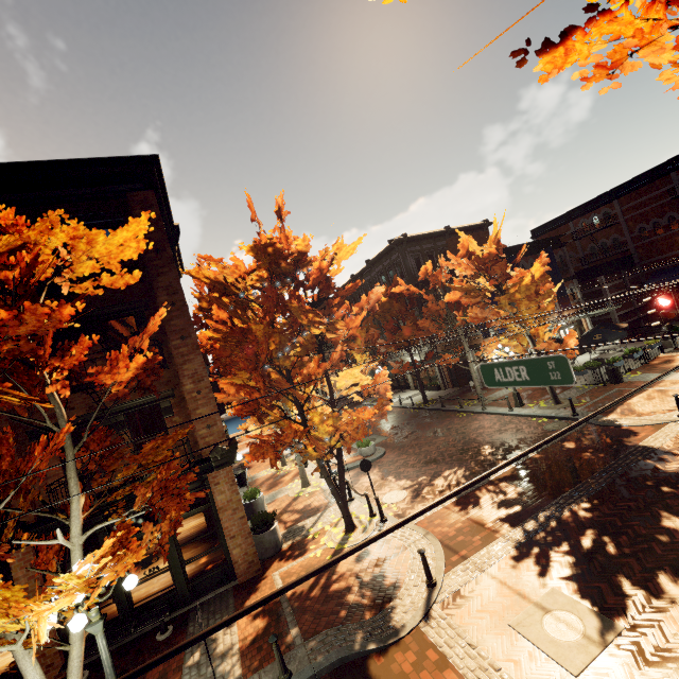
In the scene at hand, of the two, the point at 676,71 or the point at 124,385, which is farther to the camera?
the point at 124,385

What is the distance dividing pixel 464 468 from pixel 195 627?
10.5 m

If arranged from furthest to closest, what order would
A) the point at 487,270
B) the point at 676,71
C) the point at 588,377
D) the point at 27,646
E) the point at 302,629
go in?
the point at 588,377 → the point at 487,270 → the point at 302,629 → the point at 27,646 → the point at 676,71

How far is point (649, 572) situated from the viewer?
678 centimetres

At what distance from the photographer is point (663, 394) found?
1483 cm

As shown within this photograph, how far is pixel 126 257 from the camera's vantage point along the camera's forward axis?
7.57 m

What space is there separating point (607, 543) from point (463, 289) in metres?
12.8

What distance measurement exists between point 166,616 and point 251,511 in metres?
5.58

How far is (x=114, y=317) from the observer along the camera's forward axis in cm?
1077

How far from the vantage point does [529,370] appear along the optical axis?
546cm

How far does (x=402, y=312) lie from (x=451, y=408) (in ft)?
25.3

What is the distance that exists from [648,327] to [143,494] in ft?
118

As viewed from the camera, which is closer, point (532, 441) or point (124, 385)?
point (124, 385)

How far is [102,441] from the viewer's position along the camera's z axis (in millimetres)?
8461

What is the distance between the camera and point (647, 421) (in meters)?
13.0

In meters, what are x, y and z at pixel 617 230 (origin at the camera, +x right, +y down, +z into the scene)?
(24.67, -9.63, 30.08)

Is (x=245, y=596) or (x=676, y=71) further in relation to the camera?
(x=245, y=596)

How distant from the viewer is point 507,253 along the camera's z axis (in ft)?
85.0

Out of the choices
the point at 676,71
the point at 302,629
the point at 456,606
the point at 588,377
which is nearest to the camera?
the point at 676,71

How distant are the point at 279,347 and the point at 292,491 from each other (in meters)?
10.0

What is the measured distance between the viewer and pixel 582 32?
3.11 metres

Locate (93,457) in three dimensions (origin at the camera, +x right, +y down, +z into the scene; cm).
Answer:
(-588, 283, 812)

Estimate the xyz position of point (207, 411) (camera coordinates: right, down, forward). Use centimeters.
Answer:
(-428, 232, 1100)
